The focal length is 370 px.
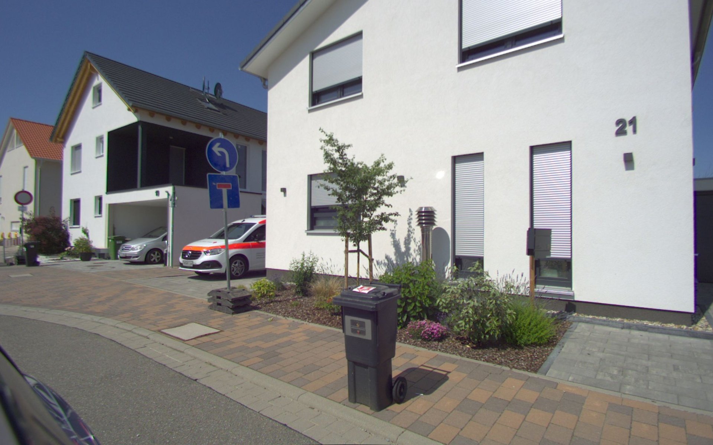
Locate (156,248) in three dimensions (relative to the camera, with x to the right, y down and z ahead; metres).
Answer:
(-7.62, 1.03, 14.56)

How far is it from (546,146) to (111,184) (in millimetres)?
18706

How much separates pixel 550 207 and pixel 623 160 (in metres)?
1.13

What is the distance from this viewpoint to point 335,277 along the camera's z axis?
8.46 metres

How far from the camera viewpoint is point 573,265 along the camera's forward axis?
580 cm

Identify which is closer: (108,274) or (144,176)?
(108,274)

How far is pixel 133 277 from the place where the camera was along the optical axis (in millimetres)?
10600

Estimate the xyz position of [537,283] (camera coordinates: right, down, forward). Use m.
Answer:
(2.95, 0.96, 5.86)

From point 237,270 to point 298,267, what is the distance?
2.01 meters

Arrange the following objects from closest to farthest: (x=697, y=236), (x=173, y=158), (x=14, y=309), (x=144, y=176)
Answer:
(x=697, y=236) → (x=14, y=309) → (x=144, y=176) → (x=173, y=158)

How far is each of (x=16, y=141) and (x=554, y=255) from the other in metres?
35.2

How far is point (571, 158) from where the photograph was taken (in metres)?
5.67

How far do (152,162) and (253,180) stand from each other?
16.9 feet

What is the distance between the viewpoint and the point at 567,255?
561 centimetres

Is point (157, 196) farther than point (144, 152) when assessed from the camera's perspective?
No

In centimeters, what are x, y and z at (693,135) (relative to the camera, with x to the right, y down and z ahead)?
(439, -107, 475)

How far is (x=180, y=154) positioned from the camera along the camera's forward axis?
20581mm

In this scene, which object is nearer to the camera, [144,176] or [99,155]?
[144,176]

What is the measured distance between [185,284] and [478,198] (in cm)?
719

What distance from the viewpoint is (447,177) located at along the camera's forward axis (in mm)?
6842

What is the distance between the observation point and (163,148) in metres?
19.7

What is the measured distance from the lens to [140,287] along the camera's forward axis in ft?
29.2

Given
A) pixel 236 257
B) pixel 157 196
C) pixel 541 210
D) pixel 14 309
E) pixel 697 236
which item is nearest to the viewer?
pixel 697 236
